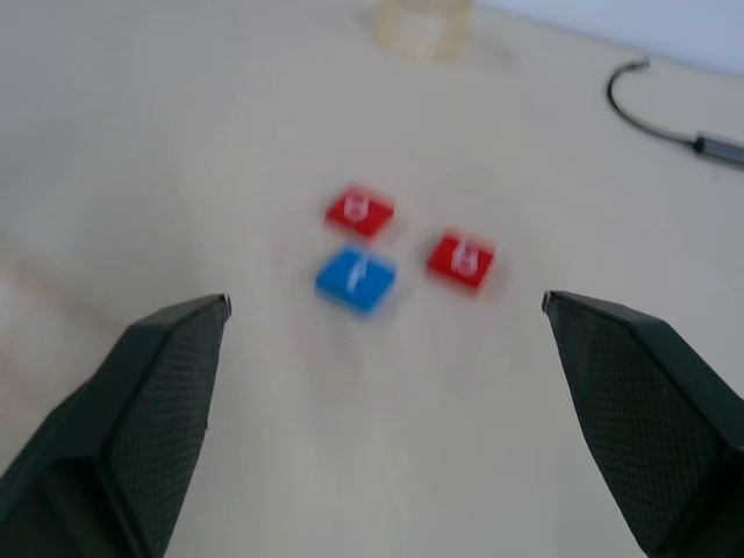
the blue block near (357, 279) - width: 0.036 m
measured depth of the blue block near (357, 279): 0.240 m
